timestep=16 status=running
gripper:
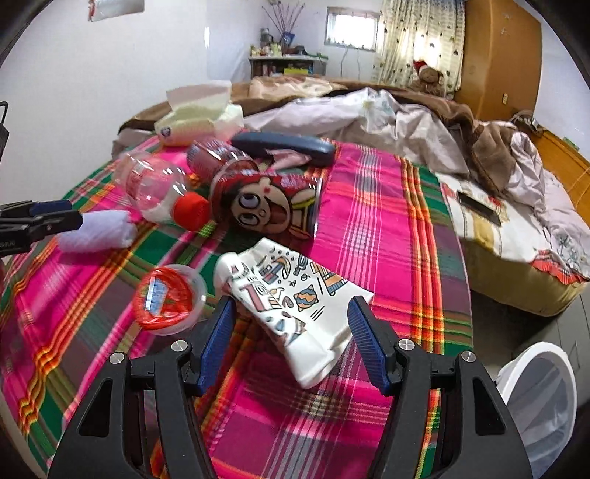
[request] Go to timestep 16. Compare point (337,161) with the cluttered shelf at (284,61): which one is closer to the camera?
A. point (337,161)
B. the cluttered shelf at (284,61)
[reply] A
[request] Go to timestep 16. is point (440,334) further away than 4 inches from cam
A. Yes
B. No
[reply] A
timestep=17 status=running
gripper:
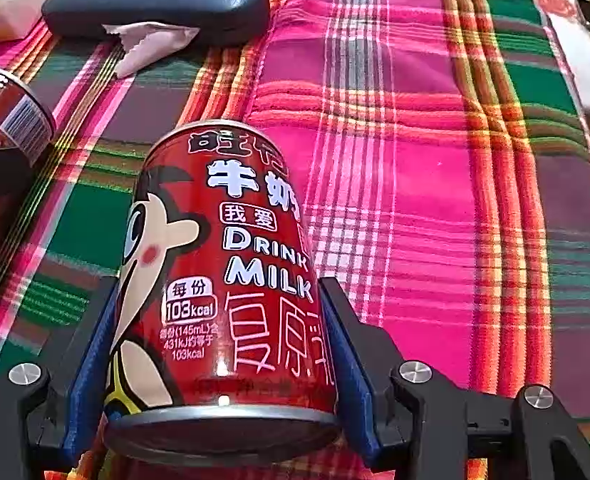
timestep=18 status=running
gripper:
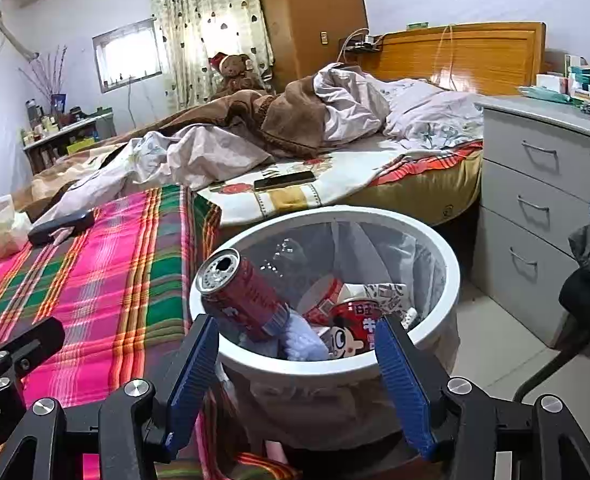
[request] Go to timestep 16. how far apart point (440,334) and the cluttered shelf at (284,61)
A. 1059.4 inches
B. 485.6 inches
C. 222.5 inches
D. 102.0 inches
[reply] D
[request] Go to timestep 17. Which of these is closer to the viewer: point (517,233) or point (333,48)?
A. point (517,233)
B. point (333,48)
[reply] A
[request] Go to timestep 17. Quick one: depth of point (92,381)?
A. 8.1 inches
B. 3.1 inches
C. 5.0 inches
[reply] B
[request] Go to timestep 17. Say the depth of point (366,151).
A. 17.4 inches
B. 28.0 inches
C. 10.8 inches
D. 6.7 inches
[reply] D
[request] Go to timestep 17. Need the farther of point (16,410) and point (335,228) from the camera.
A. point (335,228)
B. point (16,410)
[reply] A
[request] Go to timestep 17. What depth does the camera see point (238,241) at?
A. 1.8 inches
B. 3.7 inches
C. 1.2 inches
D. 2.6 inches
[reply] B
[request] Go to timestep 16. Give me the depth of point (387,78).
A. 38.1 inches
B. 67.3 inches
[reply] B
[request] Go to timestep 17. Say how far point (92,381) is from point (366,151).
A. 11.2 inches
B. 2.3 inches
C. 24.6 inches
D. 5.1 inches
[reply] D
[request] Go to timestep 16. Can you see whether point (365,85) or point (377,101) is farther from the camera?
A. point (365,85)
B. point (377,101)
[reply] A
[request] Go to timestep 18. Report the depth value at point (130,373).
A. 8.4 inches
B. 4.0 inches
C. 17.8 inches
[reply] A
